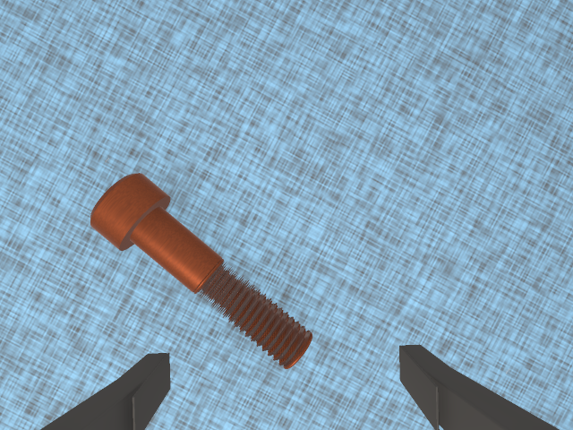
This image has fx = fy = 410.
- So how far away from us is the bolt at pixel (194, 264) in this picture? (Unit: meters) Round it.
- It's about 0.17 m away.
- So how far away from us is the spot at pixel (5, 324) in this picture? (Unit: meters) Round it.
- It's about 0.19 m away.
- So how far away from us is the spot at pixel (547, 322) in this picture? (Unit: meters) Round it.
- It's about 0.20 m away.
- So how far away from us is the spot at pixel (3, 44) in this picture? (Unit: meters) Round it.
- It's about 0.19 m away.
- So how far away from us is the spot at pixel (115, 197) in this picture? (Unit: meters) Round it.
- It's about 0.17 m away.
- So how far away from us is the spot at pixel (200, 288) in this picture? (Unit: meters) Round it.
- It's about 0.18 m away.
